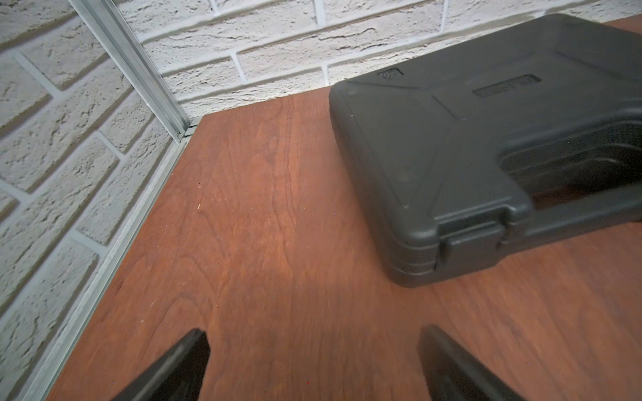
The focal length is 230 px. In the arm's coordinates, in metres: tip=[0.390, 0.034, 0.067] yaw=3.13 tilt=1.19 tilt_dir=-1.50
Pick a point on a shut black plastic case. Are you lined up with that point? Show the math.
Shut black plastic case: at (468, 156)
Spot straight below the gripper: (335, 359)
Error right in the picture: about 0.094 m
Error up in the picture: about 0.084 m
Picture right, in the arm's axes = (cos(yaw), sin(yaw)) = (cos(3.13), sin(3.13)) = (-1.000, 0.012)
Picture up, in the arm's axes = (-sin(yaw), cos(yaw)) = (-0.012, -1.000)
Move = error right * picture right + error up * picture up = 0.094 * (-1.000, 0.012) + 0.084 * (-0.012, -1.000) = (-0.095, -0.083) m
New position = tip + move = (0.390, 0.034) + (-0.095, -0.083) = (0.295, -0.049) m
Distance to move = sqrt((-0.095)^2 + (-0.083)^2) = 0.126 m
Lined up (within 0.02 m)? 0.126 >= 0.02, so no
